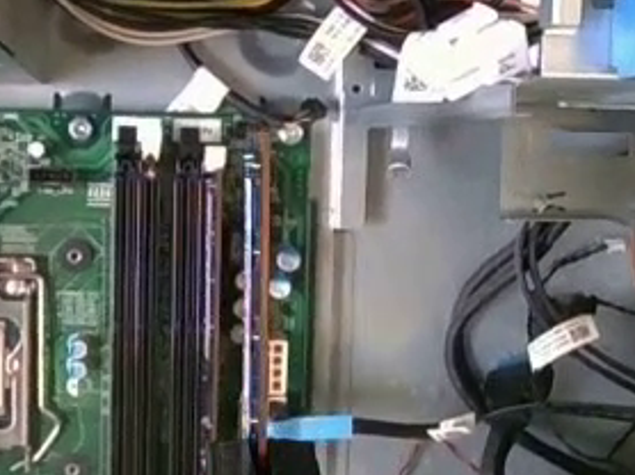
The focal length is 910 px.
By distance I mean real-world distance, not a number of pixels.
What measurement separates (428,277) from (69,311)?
0.134 m

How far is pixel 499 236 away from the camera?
35.5 cm

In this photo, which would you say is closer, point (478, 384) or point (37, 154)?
point (37, 154)

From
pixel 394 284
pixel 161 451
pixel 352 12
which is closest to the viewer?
pixel 352 12

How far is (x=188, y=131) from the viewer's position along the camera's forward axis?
0.291 metres

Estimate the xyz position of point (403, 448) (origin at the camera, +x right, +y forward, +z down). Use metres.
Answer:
(0.031, 0.353, 0.080)

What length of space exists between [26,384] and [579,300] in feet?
0.685

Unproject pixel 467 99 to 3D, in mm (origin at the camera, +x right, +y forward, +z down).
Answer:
(33, 209, -31)

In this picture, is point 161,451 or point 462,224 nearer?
point 161,451

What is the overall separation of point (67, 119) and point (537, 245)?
17.0 cm

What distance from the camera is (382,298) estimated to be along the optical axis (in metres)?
0.347

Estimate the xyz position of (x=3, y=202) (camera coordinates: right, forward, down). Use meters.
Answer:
(-0.107, 0.296, -0.012)

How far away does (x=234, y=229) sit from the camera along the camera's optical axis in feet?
1.019

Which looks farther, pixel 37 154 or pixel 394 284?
pixel 394 284

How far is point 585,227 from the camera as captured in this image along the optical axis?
0.361 m

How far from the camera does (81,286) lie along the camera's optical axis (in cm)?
30.5

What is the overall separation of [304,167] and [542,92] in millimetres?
136

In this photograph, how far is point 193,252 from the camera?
30.4 cm

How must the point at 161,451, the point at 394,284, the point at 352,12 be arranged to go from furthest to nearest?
the point at 394,284, the point at 161,451, the point at 352,12

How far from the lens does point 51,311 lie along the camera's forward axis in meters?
0.303

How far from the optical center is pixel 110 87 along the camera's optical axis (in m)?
0.310

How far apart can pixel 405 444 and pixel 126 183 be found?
14.6 centimetres

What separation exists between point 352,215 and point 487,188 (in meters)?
0.057
